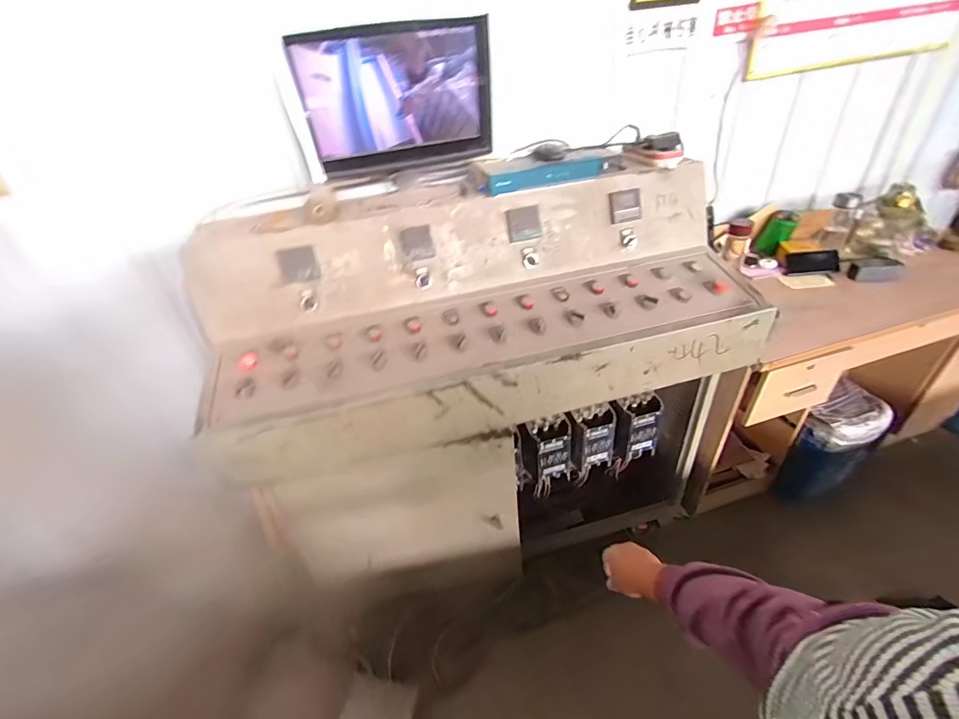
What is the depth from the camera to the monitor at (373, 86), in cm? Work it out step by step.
Edges: (300, 102), (490, 77)
Physical span parallel to the image plane ≈ 39.3 cm
Apparent span = √((490 − 300)² + (102 − 77)²) = 192 px
Focal length ≈ 420 px
Distance = focal length × physical span / apparent span = 420 × 39.3 / 192 = 86.0 cm
